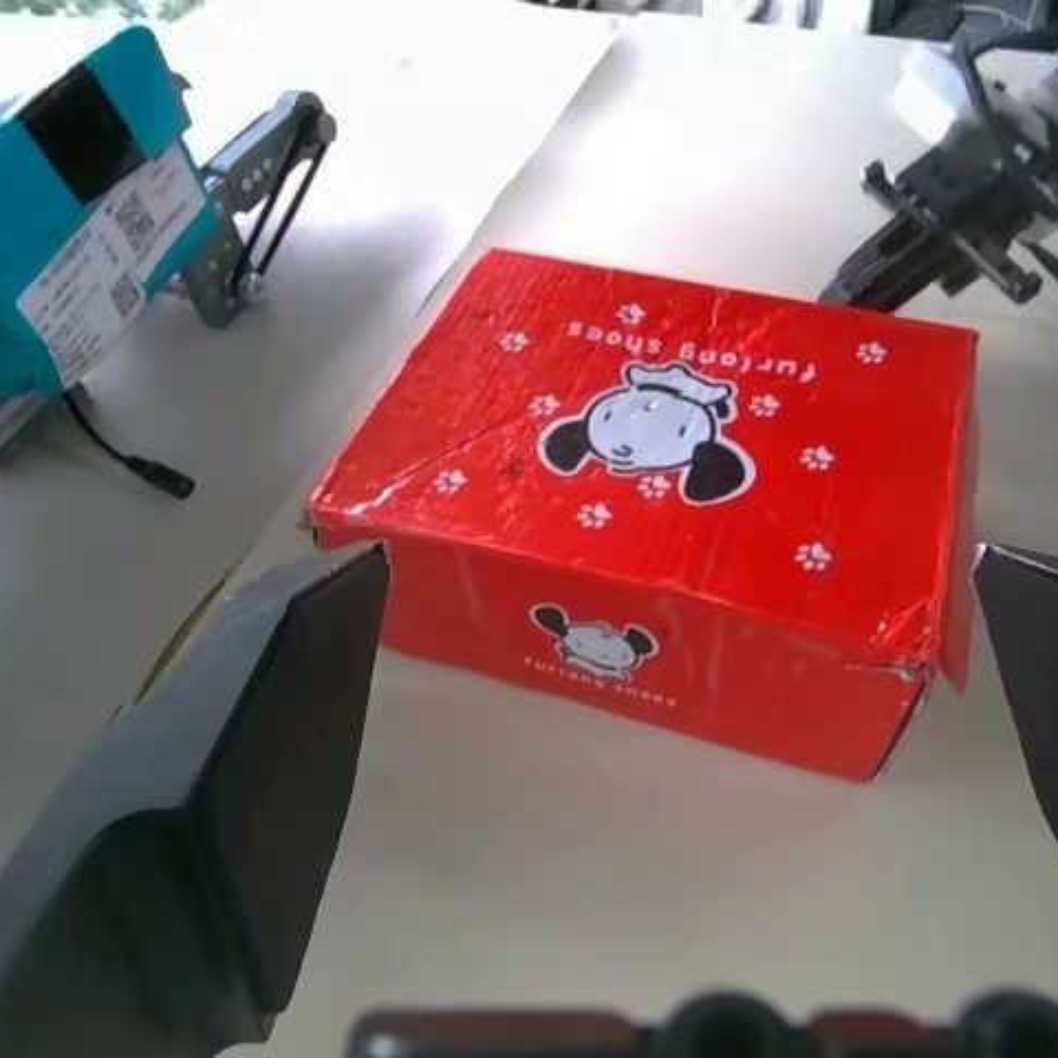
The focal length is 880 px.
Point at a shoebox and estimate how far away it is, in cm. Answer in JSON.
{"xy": [668, 503], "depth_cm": 28.3}
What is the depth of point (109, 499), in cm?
39.2
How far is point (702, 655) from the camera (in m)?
0.279
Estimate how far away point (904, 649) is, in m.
0.249
